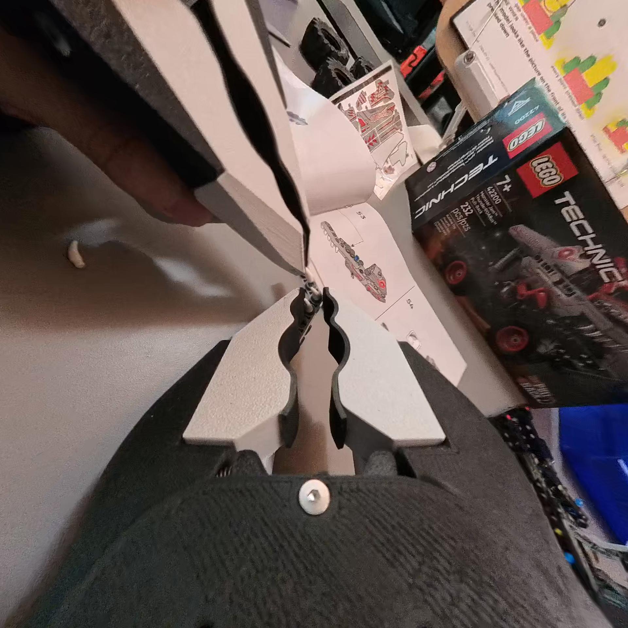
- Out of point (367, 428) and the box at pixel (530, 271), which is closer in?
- Point (367, 428) is in front.
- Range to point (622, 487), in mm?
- 284 mm.
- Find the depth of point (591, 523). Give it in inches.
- It's about 12.0 in away.
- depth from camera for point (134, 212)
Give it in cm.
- Its depth is about 13.4 cm.
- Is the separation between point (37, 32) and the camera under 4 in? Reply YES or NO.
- YES.
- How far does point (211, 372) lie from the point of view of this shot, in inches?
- Looks like 3.2 in.
